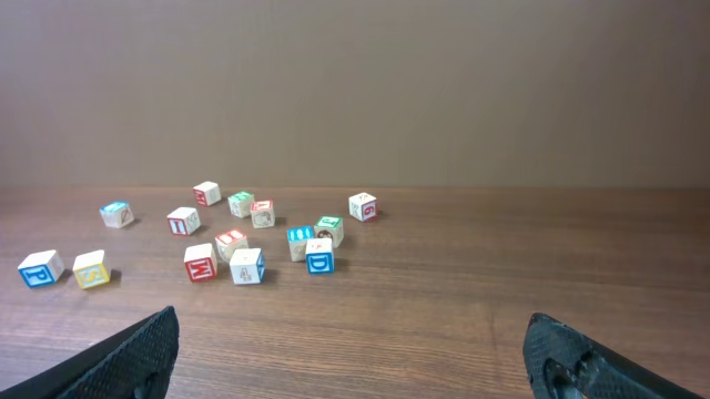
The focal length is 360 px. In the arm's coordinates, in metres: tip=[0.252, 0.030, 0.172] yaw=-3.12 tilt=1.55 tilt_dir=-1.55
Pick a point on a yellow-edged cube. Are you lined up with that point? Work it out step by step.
Yellow-edged cube: pixel (92, 273)
Where the gripper would land if lowered straight down: below the picture
Offset right in the picture ≈ -0.316 m
Offset up in the picture ≈ 0.270 m
Picture right, in the arm's axes = (cos(yaw), sin(yaw)) = (cos(-3.12), sin(-3.12)) = (-1.000, -0.022)
Picture up, in the arm's axes = (-sin(yaw), cos(yaw)) = (0.022, -1.000)
Move = offset right × picture right + offset up × picture up = -0.316 × (-1.000, -0.022) + 0.270 × (0.022, -1.000) = (0.322, -0.263) m
New position = tip + move = (0.252, 0.030) + (0.322, -0.263) = (0.574, -0.233) m
Length of the move = √(0.322² + (-0.263)²) = 0.416 m
Lined up (within 0.02 m)? 0.416 ≥ 0.02, so no
